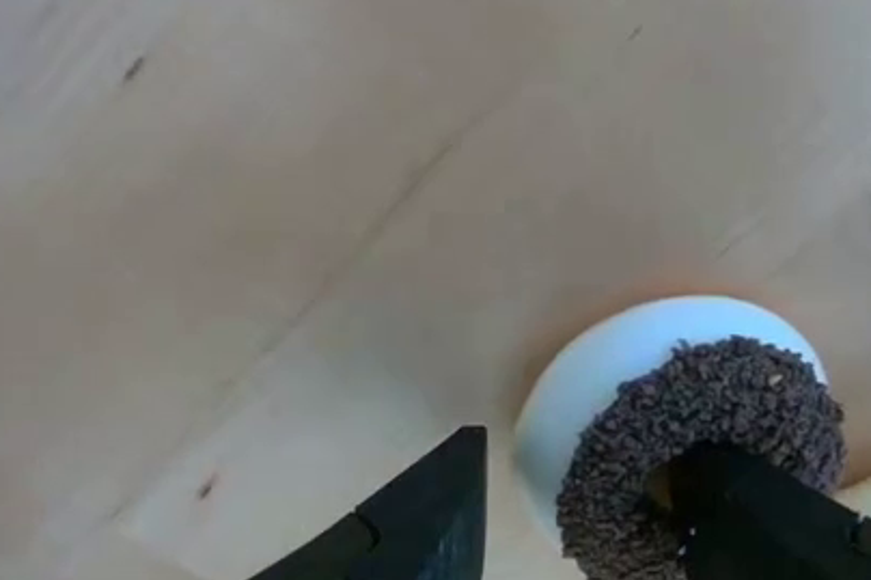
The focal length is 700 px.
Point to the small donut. x=678, y=402
